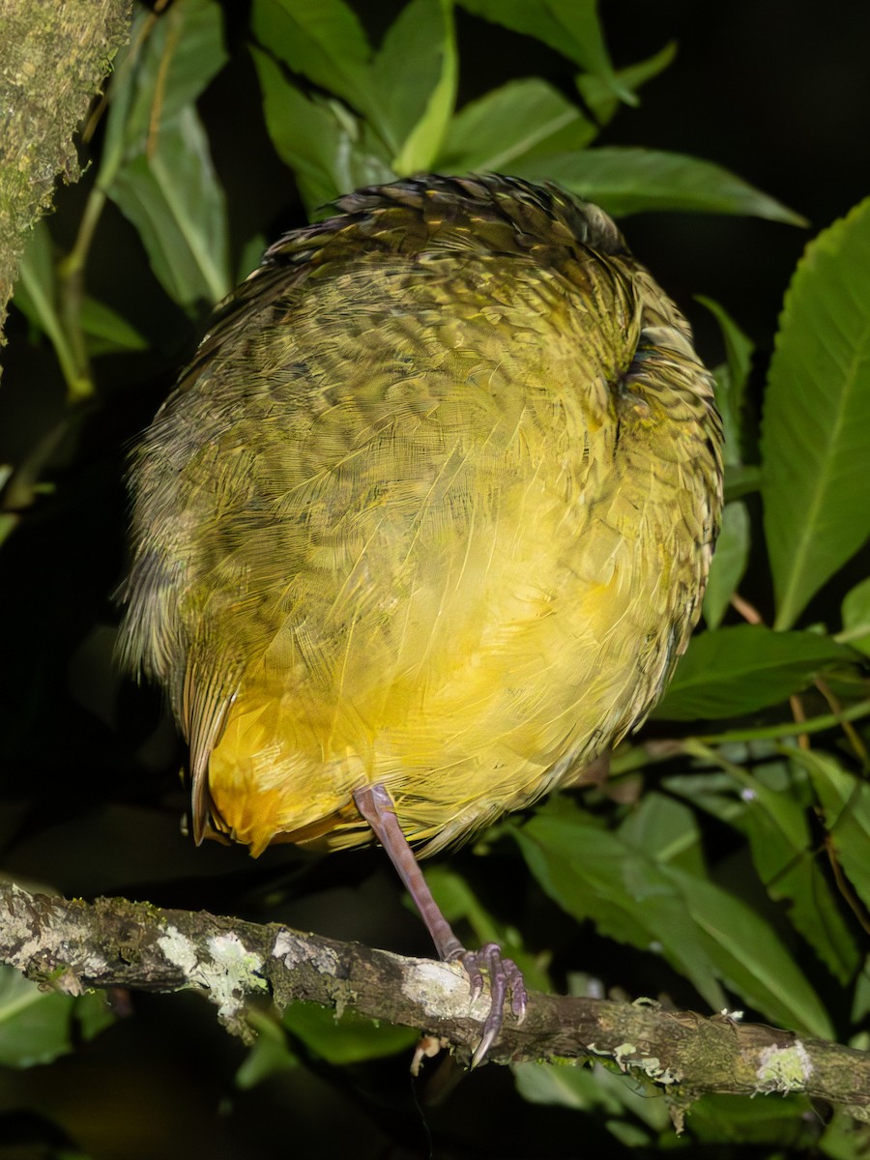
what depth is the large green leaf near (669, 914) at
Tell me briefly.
Estimated at 28.4 cm.

